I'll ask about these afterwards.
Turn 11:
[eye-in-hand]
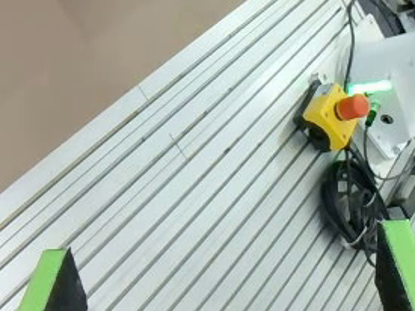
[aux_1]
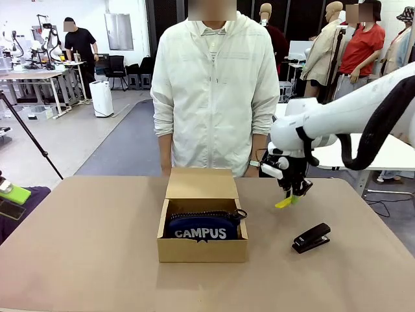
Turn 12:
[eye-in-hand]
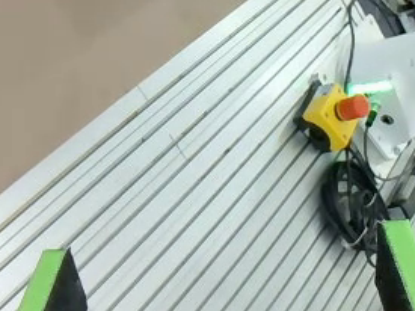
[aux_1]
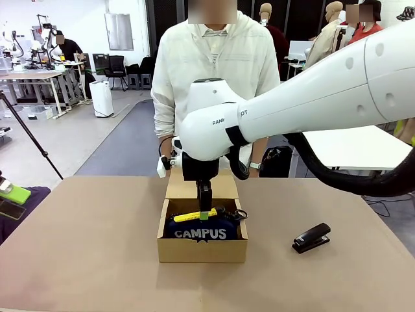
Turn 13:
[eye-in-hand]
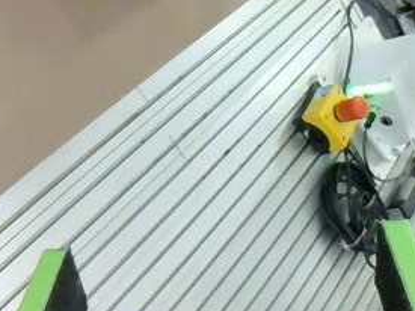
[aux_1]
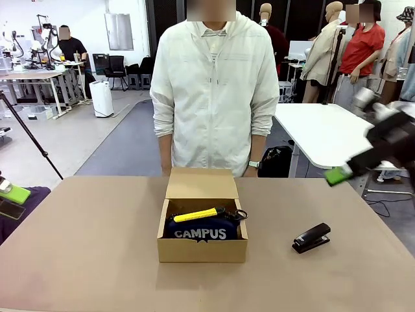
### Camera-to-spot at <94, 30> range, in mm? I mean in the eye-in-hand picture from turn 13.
483 mm

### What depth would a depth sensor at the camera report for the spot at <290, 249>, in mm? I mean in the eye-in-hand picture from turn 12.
816 mm

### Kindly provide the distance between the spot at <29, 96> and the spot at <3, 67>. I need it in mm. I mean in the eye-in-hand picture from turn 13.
32 mm

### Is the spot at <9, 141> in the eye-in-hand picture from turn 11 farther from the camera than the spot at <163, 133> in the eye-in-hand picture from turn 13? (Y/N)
N

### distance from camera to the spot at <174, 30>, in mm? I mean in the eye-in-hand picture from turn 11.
542 mm

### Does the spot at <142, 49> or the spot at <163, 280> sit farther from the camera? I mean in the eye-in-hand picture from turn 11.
the spot at <163, 280>

